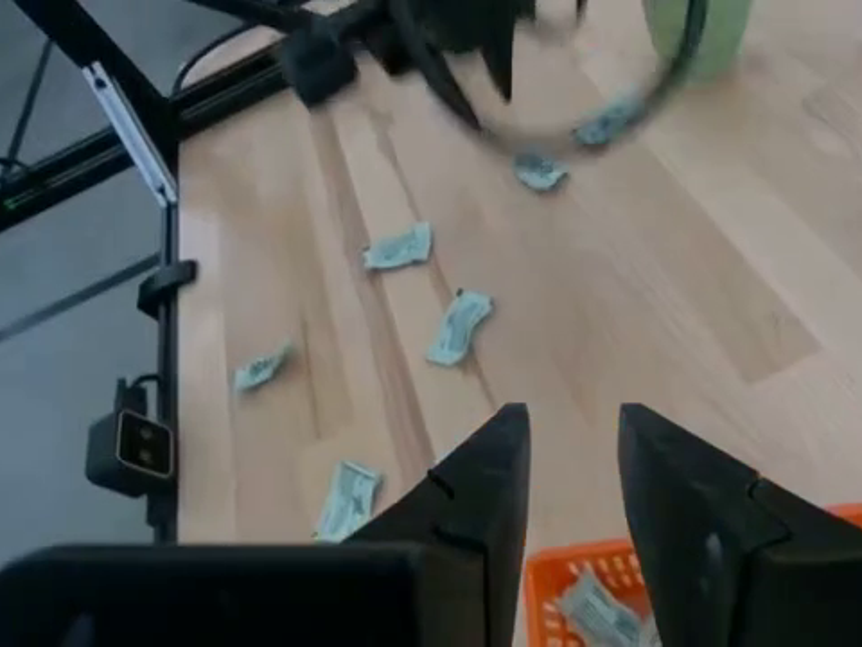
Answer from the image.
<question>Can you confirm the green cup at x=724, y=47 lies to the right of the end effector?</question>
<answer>yes</answer>
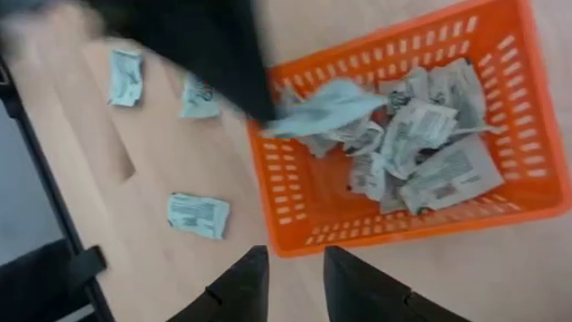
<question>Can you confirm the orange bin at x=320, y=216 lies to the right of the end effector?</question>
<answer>yes</answer>
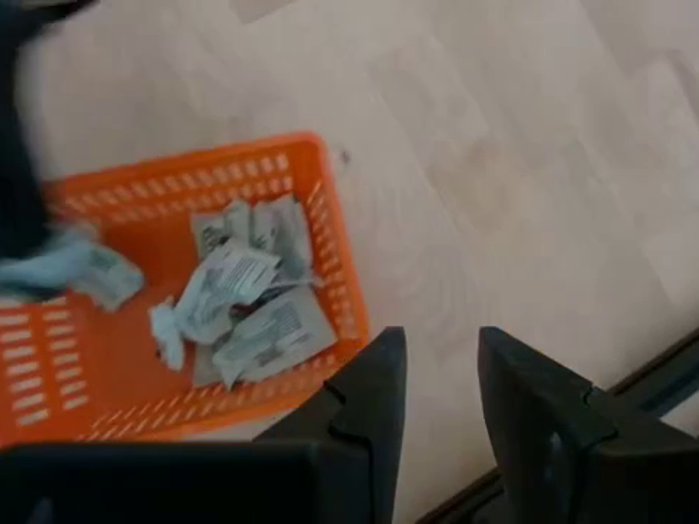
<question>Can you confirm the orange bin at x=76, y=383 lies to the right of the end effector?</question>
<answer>no</answer>
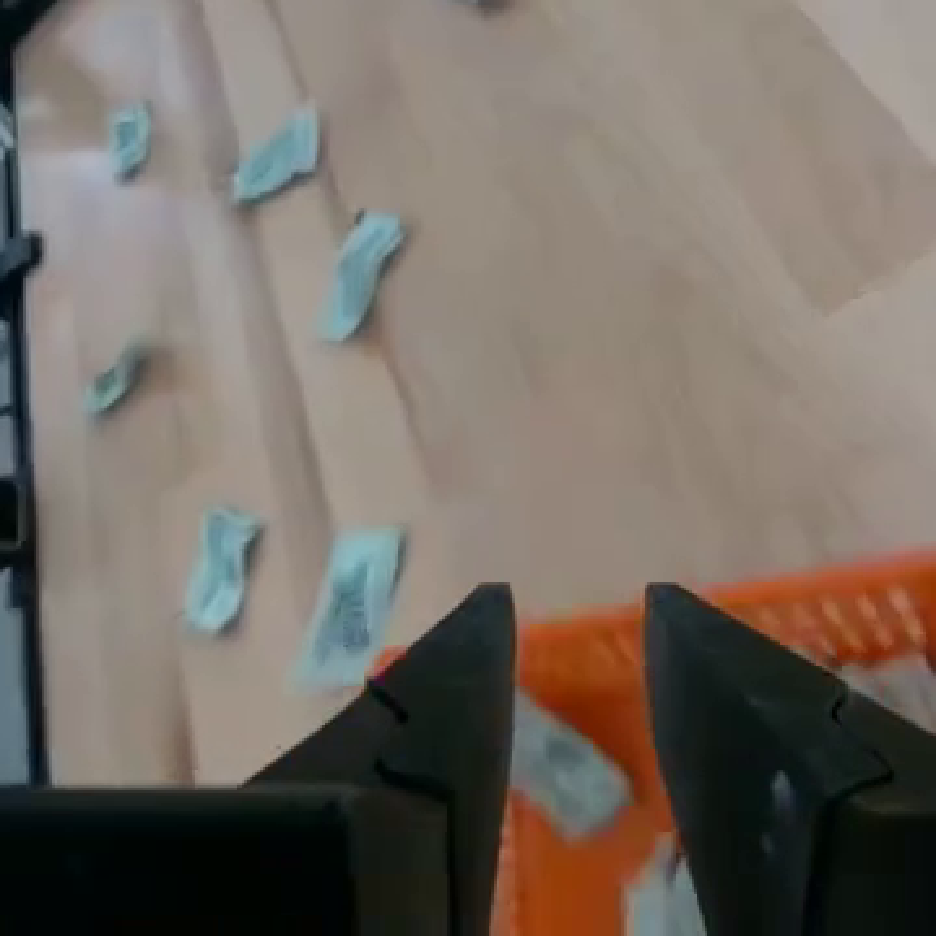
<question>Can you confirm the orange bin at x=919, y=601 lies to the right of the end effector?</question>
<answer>yes</answer>
